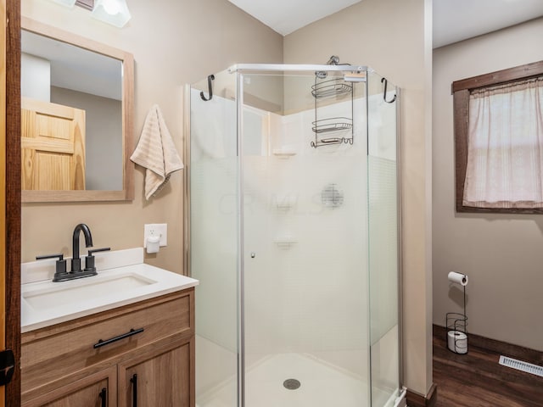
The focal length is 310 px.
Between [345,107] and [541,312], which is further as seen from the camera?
[541,312]

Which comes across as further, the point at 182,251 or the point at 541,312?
the point at 541,312

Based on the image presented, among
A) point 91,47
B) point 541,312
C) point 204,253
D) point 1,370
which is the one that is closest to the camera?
point 1,370

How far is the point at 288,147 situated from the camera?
6.03 feet

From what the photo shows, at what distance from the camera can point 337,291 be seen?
1950 mm

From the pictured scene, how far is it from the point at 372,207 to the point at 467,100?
1623mm

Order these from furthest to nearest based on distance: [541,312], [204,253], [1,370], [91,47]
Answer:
[541,312] > [204,253] > [91,47] > [1,370]

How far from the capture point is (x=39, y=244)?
130 centimetres

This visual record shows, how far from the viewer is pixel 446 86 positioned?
8.88 ft

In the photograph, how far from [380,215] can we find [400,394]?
3.68ft

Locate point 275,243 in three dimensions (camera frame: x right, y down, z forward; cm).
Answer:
(2, 25, 192)

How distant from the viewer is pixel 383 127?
1.85 metres

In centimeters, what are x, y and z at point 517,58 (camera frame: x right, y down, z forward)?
(189, -112, 236)

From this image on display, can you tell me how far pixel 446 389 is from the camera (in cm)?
204

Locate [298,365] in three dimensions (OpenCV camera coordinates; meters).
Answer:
(0.18, 1.07, 2.01)

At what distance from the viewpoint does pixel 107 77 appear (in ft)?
4.95

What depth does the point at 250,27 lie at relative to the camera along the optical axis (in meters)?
2.30

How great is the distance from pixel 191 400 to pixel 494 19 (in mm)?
3131

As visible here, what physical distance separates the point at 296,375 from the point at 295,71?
1897mm

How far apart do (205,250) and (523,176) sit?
2418 mm

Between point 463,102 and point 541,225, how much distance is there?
1.14 metres

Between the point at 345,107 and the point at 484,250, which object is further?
the point at 484,250

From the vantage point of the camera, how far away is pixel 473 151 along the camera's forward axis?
2.56 metres
